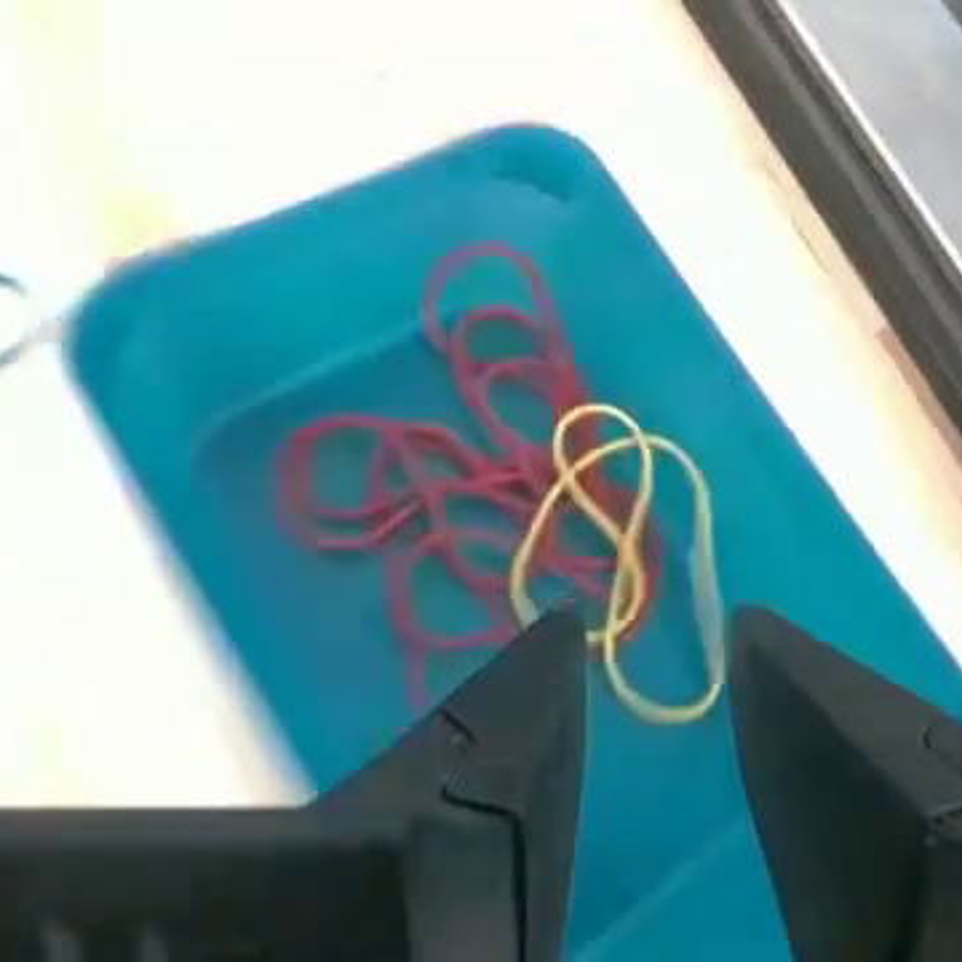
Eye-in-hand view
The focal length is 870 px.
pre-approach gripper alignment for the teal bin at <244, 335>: Left by 9.1 centimeters; up by 1.7 centimeters.
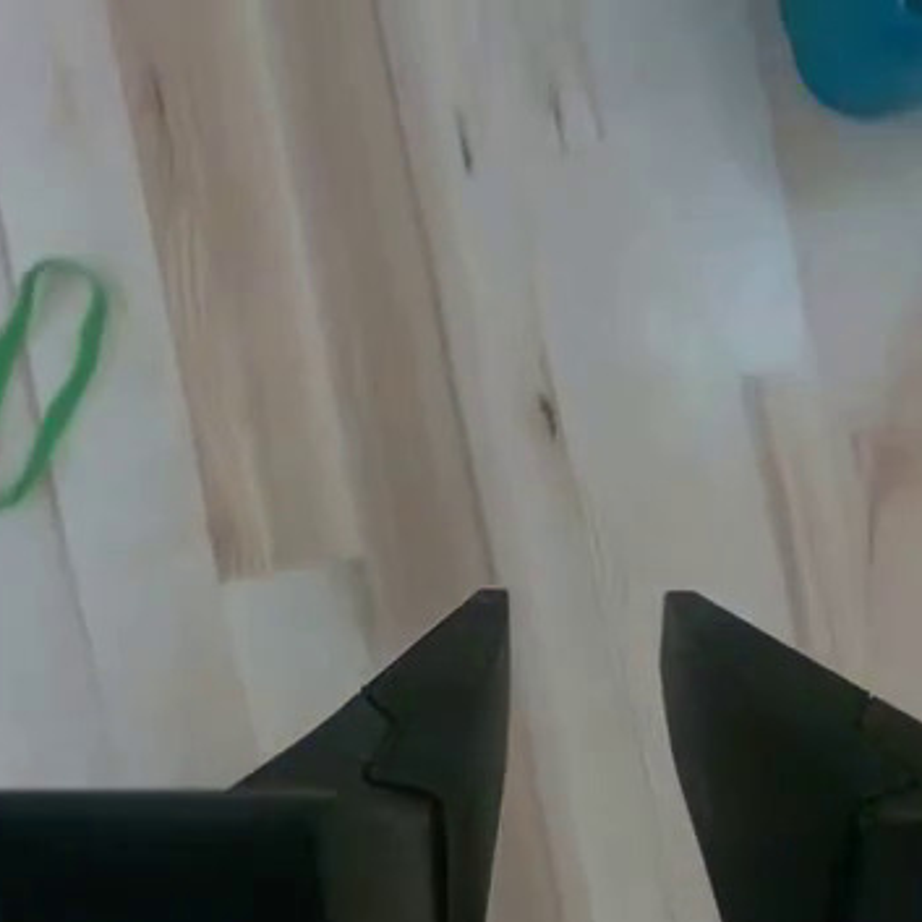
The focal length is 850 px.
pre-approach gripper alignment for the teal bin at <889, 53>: Right by 6.9 centimeters; up by 7.7 centimeters.
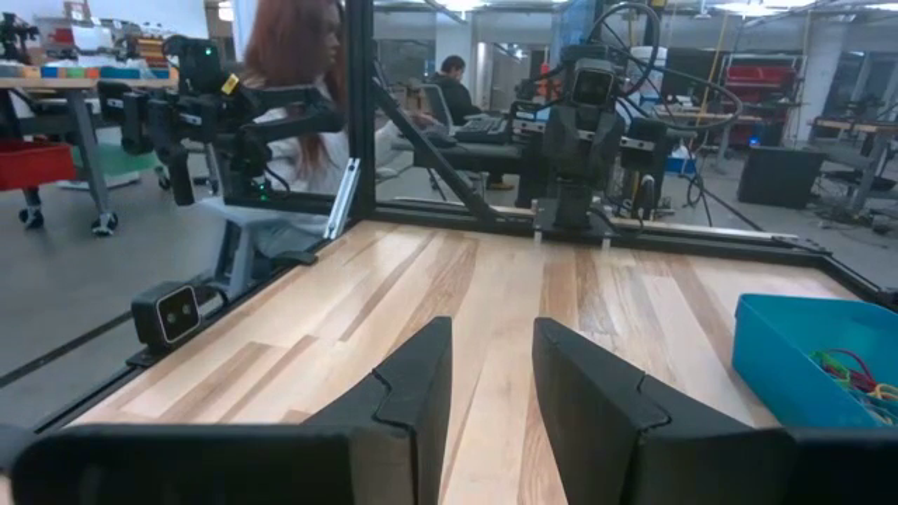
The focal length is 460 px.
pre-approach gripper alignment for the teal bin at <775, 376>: Right by 24.8 centimeters; down by 16.0 centimeters.
